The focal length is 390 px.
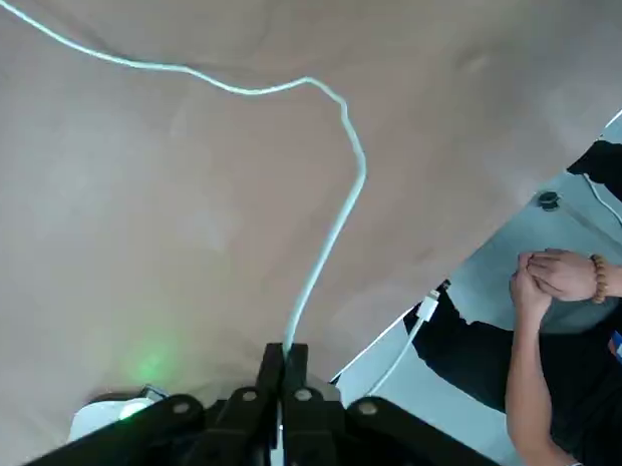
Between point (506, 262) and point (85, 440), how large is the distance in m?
1.377

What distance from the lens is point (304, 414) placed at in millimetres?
99

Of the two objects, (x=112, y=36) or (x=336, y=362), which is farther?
(x=336, y=362)

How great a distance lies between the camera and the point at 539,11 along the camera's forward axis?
0.341 metres

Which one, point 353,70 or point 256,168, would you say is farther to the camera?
point 256,168

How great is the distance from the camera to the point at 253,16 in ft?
1.122

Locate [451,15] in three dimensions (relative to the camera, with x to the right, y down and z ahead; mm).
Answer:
(124, -191, 342)

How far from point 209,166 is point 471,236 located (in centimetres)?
29.9

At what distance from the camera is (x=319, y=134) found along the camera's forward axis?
39.0 cm

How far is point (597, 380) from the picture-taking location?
83.2 cm

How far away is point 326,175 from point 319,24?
0.463ft

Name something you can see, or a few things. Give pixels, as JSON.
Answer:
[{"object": "thin white cord", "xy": [360, 172]}]

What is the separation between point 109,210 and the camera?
42.8 centimetres

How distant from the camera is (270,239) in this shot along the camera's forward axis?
445mm

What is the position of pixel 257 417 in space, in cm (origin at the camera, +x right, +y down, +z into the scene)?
(-1.4, 4.8, 10.0)

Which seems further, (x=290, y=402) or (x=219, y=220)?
(x=219, y=220)

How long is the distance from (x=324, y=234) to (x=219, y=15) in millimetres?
238

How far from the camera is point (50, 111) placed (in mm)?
379
